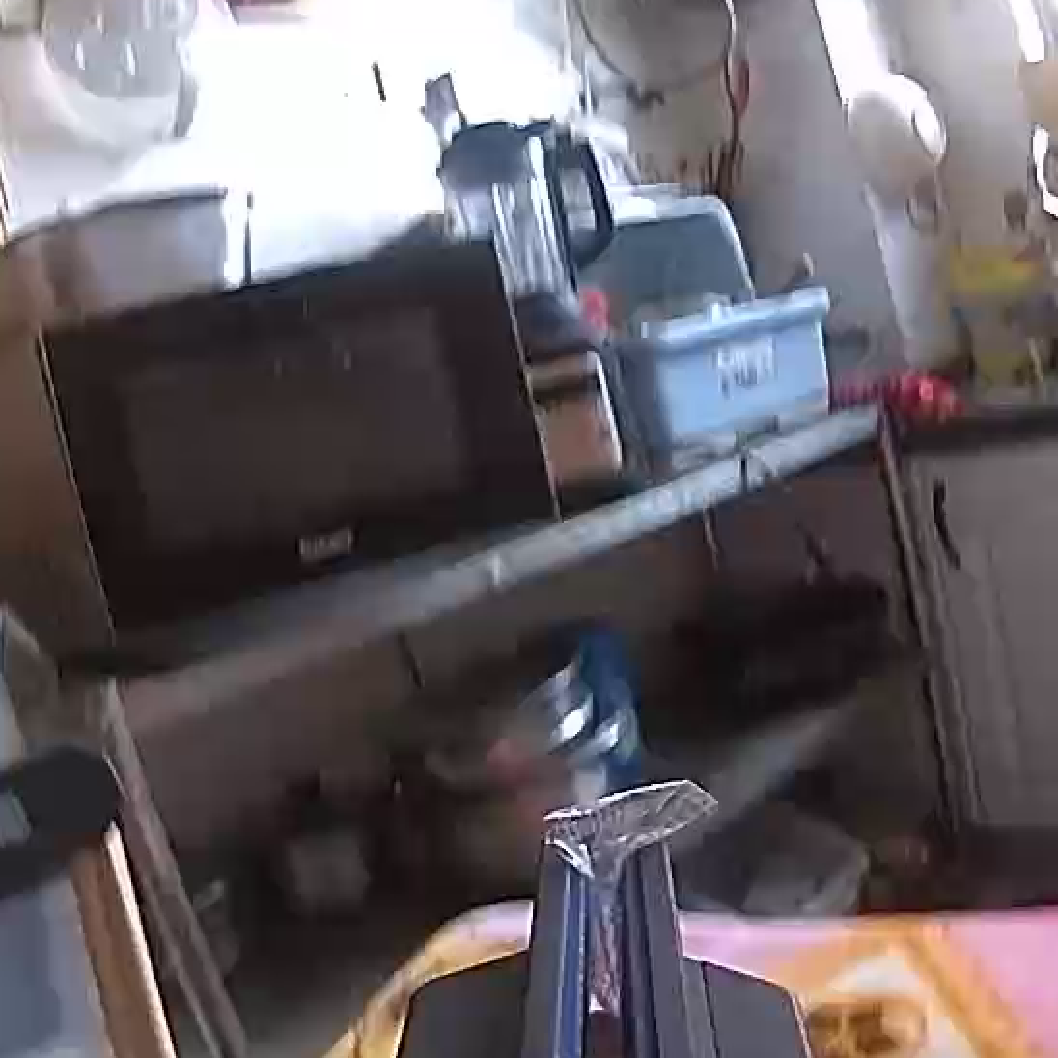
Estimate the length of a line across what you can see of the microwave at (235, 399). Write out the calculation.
Actual span ≈ 24.1 cm
Opposite edges: (212, 294), (277, 590)
Apparent span = sqrt((277 - 212)^2 + (590 - 294)^2) = 303 px
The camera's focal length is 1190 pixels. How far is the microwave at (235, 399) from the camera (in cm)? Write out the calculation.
Depth = focal length * actual span / apparent span = 1190 * 24.1 / 303 = 94.7 cm
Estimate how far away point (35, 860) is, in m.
0.171
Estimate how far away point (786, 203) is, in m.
1.912
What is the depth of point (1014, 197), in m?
1.671
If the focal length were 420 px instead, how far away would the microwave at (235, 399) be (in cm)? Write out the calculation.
Depth = focal length * actual span / apparent span = 420 * 24.1 / 303 = 33.4 cm
